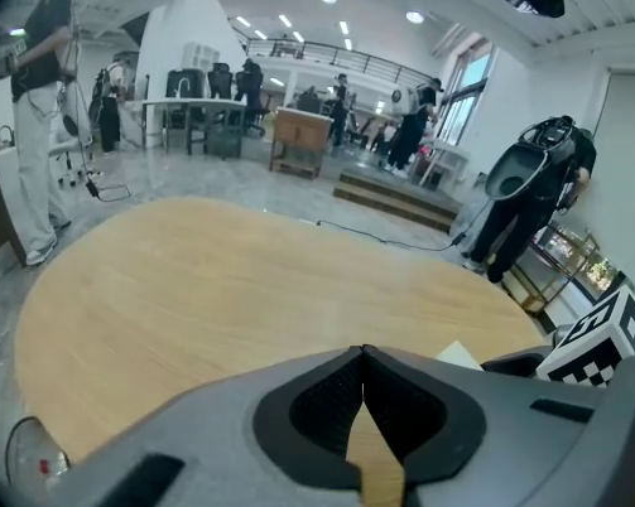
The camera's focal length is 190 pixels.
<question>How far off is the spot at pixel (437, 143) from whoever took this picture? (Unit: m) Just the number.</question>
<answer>2.09</answer>
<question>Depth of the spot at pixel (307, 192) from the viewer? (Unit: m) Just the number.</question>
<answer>1.95</answer>
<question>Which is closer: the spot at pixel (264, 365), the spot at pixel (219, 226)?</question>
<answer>spot at pixel (264, 365)</answer>
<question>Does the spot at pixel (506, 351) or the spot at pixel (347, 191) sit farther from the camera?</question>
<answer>spot at pixel (347, 191)</answer>
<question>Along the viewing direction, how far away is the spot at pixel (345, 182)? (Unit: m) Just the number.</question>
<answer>2.22</answer>
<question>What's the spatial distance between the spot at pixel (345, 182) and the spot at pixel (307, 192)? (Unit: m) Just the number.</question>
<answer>0.56</answer>
